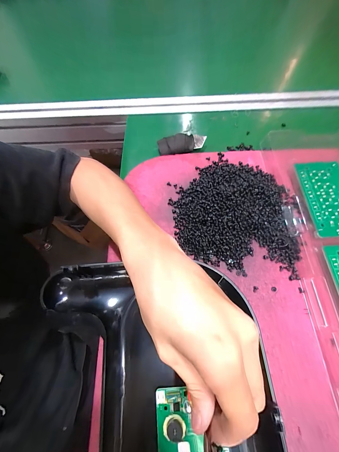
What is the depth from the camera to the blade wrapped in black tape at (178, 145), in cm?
30.8
